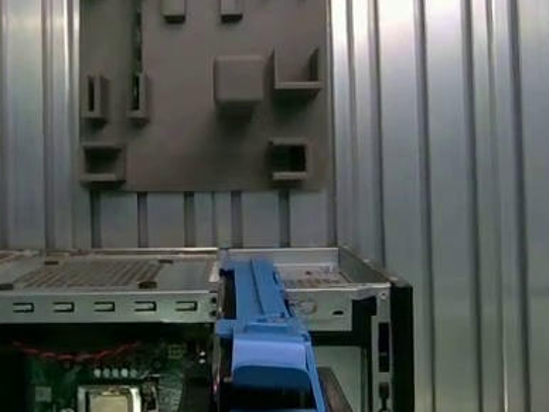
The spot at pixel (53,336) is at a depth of twelve inches.
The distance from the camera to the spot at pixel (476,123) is nineteen inches.
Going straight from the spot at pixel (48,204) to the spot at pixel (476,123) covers fourteen inches.
